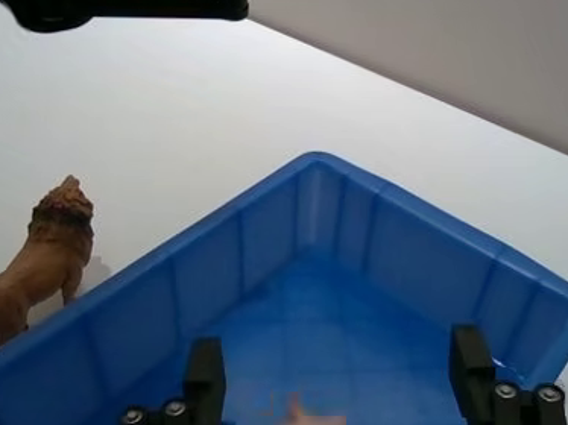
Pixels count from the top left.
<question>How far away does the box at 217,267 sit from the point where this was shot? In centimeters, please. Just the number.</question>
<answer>32.1</answer>
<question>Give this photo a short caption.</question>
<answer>Toy lion beside a blue bin</answer>
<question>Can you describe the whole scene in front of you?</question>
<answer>A blue plastic bin sits on a white surface, with my two dark gripper fingers over it. A brown toy lion stands outside the bin on the left, and a small pinkish-orange object is partly visible at the bottom edge. Part of a black object shows at the top left.</answer>
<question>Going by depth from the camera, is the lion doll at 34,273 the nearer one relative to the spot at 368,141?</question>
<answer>Yes.</answer>
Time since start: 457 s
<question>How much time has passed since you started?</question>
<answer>457 seconds have passed since I started.</answer>
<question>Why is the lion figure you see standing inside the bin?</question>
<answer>It isn't inside; the lion figure is standing outside the bin, on the white surface.</answer>
